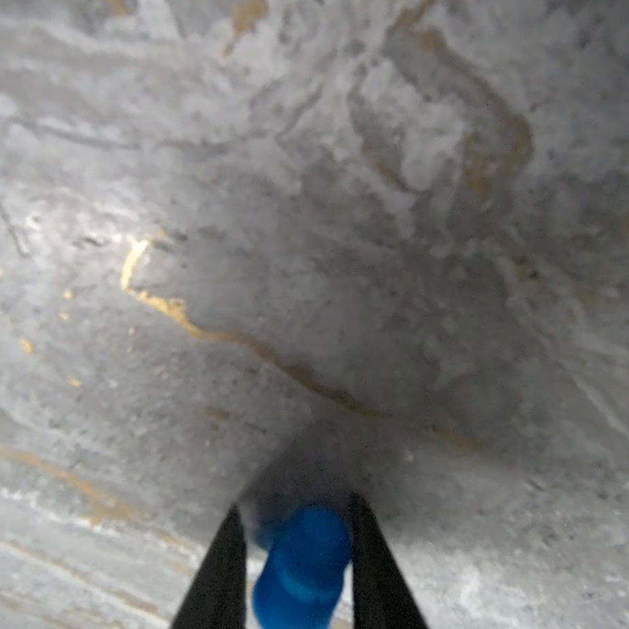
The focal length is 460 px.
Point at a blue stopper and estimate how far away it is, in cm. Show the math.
Location: (301, 573)
Opposite edges: (266, 563), (342, 590)
Size in the image = sqrt((342 - 266)^2 + (590 - 563)^2) = 81 px
Actual size ≈ 1.5 cm
Depth = focal length * actual size / size in the image = 460 * 1.5 / 81 = 8.5 cm
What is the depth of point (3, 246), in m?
0.069
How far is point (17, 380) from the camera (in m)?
0.079
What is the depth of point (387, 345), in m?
0.076
